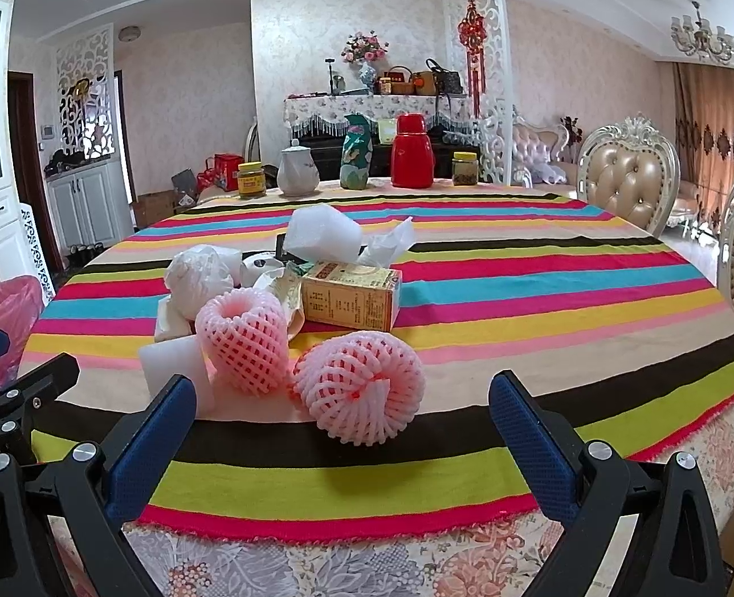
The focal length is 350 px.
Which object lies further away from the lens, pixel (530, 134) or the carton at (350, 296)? Pixel (530, 134).
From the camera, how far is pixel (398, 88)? 2.49 metres.
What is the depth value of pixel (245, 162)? 2.77 metres.
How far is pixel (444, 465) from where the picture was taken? 0.21 metres.
